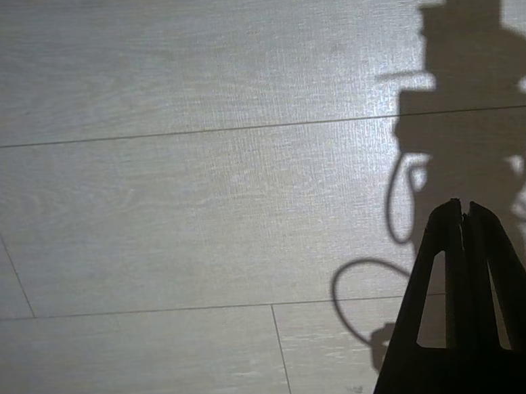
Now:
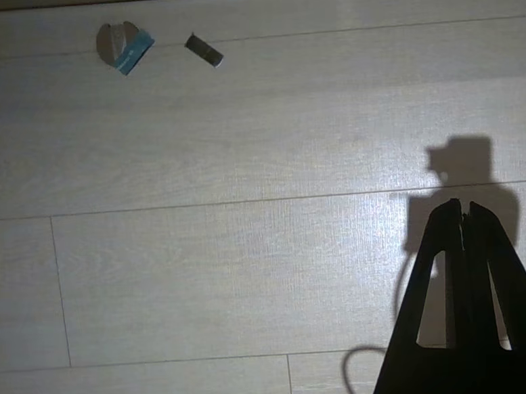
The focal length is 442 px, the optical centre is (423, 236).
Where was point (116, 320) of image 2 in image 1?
[73, 269]
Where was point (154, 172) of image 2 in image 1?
[82, 93]
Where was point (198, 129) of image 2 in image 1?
[127, 35]
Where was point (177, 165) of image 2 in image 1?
[110, 85]
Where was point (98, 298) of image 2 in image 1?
[47, 245]
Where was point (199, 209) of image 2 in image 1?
[146, 141]
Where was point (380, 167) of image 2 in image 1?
[367, 86]
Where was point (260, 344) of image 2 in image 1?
[240, 295]
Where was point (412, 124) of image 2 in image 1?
[407, 27]
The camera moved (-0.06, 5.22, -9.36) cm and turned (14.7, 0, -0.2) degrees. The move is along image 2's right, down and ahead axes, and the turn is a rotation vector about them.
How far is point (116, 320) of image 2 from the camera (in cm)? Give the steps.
In image 1: (73, 269)
Lens distortion: too large to triangulate
Depth: about 56.3 cm
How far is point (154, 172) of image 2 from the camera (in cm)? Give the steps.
In image 1: (82, 93)
Lens distortion: too large to triangulate
Depth: about 54.6 cm
